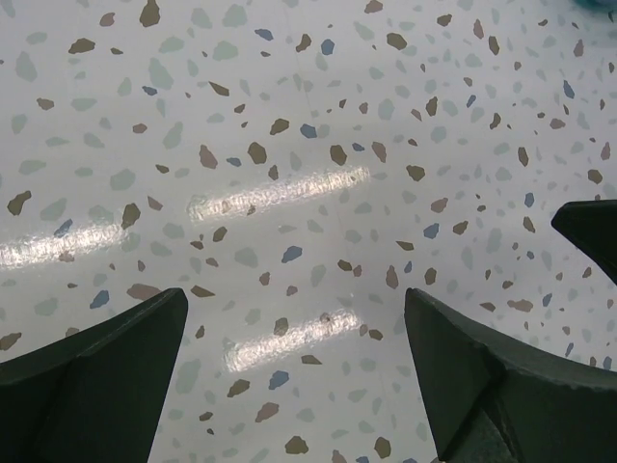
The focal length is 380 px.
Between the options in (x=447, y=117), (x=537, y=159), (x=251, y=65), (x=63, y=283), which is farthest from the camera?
(x=537, y=159)

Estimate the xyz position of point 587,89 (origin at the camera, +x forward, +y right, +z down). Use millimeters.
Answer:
(417, 307, -163)

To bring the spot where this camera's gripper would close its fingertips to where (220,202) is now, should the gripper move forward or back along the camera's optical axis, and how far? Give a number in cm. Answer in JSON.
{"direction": "forward", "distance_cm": 15.4}

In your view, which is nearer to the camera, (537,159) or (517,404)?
(517,404)

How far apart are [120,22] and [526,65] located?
394 mm

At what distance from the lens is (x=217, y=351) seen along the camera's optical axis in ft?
0.965

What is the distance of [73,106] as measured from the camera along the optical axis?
0.278 m

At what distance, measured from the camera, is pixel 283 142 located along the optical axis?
32.0 cm

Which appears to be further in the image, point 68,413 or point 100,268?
point 100,268

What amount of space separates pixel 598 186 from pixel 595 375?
0.438 metres

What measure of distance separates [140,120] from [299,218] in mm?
147

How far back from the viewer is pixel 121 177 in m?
0.284

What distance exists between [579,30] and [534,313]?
322mm

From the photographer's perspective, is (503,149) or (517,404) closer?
(517,404)

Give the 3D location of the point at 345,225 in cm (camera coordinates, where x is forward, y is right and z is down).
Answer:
(33.0, 2.7, -0.8)

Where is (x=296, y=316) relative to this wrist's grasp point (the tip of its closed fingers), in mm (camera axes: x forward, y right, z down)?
(164, -7, 44)

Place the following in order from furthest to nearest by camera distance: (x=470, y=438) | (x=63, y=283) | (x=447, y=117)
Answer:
(x=447, y=117), (x=63, y=283), (x=470, y=438)

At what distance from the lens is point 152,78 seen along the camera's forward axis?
29.5cm

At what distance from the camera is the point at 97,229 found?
0.909 ft

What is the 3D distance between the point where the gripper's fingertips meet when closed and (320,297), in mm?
174

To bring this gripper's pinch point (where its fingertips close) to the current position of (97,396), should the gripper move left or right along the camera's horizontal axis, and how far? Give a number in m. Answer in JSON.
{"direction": "left", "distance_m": 0.042}

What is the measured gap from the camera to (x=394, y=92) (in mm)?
352

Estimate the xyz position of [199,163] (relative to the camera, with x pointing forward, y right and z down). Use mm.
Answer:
(300, -93, -57)

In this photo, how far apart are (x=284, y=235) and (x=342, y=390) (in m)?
0.140

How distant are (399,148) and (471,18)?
0.167 metres

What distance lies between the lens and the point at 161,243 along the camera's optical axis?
0.288m

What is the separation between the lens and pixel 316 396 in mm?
312
